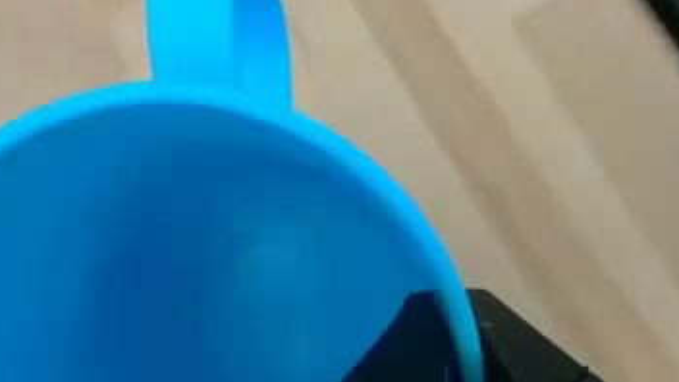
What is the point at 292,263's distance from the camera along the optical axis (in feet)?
0.466

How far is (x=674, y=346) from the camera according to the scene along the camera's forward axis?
210 mm

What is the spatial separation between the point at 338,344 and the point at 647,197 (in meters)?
0.145

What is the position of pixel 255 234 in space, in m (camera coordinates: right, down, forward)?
(-0.018, 0.010, 0.141)

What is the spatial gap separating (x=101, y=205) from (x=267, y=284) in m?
0.043

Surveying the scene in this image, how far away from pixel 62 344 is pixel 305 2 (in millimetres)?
185

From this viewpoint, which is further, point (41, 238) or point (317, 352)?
point (317, 352)

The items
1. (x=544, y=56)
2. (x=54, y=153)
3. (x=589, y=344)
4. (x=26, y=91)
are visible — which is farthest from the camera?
(x=26, y=91)

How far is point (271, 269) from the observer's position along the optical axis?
0.143 metres

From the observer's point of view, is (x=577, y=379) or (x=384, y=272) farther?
(x=384, y=272)

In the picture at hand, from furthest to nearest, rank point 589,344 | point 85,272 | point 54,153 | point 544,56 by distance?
point 544,56 → point 589,344 → point 85,272 → point 54,153

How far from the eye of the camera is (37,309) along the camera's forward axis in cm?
11.3

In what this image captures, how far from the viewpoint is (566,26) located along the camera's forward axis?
0.796 feet

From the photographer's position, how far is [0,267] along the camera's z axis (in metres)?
0.102

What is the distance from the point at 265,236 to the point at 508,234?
11.9cm

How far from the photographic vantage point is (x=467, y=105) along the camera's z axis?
24.3cm

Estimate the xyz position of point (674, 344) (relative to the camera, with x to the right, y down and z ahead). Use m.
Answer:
(0.119, 0.054, 0.210)

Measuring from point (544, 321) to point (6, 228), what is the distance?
0.587 ft

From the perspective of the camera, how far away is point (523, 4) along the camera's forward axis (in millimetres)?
248

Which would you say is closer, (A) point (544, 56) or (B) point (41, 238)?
(B) point (41, 238)

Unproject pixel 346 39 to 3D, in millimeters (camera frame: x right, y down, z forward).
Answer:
(3, -62, 258)

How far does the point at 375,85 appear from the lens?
251 millimetres

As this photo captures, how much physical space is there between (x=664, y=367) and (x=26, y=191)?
0.676 feet
